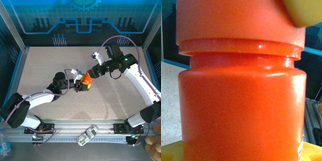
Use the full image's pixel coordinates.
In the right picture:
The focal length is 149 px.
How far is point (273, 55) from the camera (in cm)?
4.8
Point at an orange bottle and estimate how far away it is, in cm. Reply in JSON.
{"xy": [239, 115], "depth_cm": 4.5}
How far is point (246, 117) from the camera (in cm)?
4.5
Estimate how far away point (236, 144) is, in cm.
4.7
